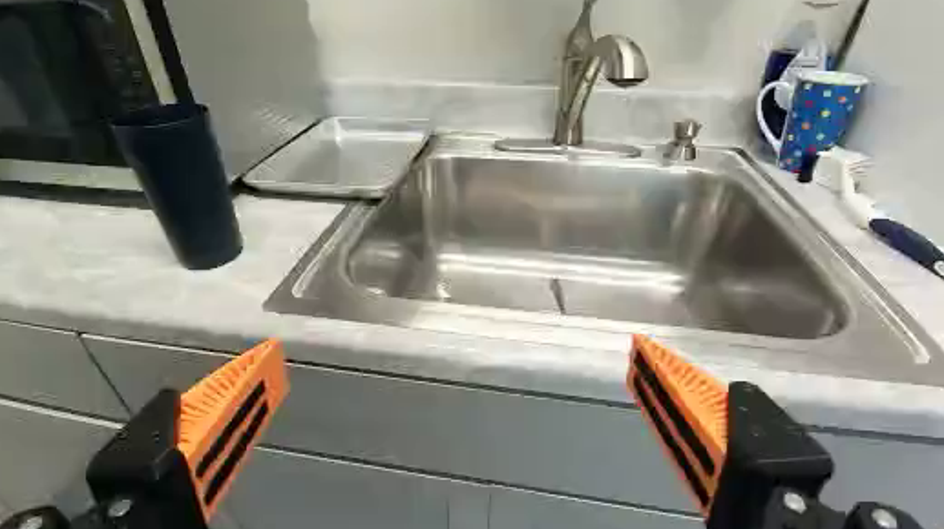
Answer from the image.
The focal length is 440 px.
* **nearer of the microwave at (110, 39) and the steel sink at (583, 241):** microwave
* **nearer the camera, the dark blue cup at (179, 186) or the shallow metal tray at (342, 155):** dark blue cup
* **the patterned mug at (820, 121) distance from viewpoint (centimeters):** 63
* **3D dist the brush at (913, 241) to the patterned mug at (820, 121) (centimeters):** 24
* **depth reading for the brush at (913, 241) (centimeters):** 48
